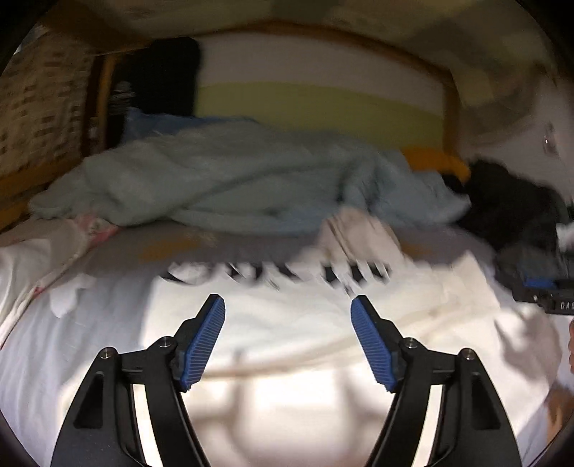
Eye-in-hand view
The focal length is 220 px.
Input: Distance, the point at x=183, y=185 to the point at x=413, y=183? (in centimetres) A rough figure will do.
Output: 73 cm
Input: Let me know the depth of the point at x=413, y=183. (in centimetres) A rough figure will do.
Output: 66 cm
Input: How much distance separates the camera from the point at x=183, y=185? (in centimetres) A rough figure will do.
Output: 53 cm
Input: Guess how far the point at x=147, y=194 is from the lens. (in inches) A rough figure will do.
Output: 20 in
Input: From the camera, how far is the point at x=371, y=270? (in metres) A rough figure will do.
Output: 0.31 m
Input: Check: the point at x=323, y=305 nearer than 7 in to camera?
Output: no
